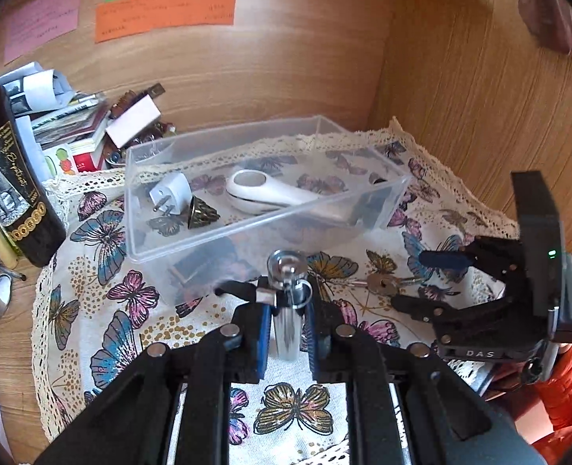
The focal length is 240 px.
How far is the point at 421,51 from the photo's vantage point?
29.8 centimetres

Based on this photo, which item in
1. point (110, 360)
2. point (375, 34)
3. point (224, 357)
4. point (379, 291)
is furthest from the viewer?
point (375, 34)

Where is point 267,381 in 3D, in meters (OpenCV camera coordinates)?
(-0.013, 0.107, 0.149)

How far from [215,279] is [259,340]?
0.372 ft

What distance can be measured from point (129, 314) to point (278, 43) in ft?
1.361

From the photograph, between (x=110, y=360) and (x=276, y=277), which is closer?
(x=276, y=277)

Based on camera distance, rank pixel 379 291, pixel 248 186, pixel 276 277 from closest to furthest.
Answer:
pixel 276 277, pixel 379 291, pixel 248 186

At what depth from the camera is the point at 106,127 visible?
0.722 ft

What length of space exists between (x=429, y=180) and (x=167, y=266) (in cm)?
42.3

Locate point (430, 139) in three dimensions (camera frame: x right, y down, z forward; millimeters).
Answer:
(264, -168, 362)

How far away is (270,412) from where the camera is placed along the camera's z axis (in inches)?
5.23

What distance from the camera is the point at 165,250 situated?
129mm

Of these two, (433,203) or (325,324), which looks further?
(433,203)

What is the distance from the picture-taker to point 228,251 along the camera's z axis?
163mm

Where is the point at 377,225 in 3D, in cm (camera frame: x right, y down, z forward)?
(10.6, -0.7, 26.9)

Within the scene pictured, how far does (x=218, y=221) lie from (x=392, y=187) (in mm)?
179

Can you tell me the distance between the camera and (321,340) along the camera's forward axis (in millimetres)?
76

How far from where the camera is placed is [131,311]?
166 millimetres

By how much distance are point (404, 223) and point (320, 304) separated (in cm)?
23.7

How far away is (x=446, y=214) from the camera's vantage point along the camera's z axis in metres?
0.294

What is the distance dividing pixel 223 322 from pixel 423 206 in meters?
0.310

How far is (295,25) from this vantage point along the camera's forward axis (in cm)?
28.7

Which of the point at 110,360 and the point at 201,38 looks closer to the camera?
the point at 110,360
